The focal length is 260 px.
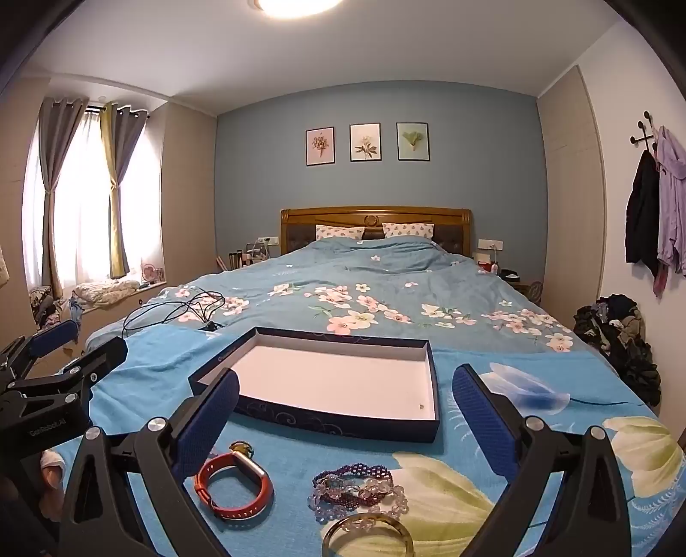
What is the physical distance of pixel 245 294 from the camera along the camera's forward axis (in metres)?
1.122

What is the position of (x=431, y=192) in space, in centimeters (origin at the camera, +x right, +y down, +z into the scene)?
(79.4, -95.5, 217.7)

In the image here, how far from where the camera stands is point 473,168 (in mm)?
2014

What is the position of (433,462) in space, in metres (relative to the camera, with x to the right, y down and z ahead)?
(0.083, 0.156, 0.202)

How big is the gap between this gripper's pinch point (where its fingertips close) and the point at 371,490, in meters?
0.137

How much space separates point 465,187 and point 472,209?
220mm

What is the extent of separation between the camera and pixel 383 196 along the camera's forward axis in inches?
90.26

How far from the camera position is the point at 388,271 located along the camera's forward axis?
1.538 metres

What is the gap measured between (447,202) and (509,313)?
1669mm

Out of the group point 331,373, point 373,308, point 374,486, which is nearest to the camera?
point 374,486

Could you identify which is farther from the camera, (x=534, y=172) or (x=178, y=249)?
(x=178, y=249)

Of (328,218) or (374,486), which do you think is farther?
(328,218)

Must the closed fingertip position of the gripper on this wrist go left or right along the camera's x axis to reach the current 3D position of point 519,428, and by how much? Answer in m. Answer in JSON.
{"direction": "right", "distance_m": 0.051}

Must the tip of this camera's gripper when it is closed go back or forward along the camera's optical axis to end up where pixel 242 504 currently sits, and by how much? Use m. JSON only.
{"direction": "forward", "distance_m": 0.026}

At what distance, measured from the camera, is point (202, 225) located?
2.589 meters

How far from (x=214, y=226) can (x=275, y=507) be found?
3188mm

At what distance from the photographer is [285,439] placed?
0.240m

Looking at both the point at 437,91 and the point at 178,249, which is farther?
the point at 178,249

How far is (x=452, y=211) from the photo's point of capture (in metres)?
2.123

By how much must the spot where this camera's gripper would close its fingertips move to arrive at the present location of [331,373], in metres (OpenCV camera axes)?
(-0.020, 0.073, 0.237)

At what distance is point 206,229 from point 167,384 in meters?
2.855

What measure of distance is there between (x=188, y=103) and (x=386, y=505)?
331.9 cm

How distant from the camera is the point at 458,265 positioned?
1604 mm

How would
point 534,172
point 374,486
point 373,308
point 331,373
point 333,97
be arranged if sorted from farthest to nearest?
1. point 333,97
2. point 534,172
3. point 373,308
4. point 331,373
5. point 374,486

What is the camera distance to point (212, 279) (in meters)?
1.325

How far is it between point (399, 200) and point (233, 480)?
2417 mm

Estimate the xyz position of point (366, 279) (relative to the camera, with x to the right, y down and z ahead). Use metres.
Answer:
(0.103, -0.079, 1.204)
